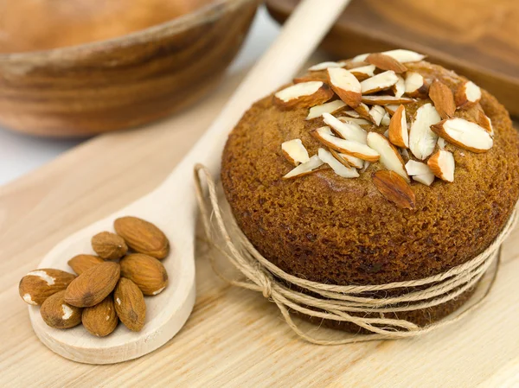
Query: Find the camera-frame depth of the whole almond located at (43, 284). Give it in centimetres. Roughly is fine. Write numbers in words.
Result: Thirty-three centimetres
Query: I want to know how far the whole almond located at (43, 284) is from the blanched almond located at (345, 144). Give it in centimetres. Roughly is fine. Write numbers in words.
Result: Twelve centimetres
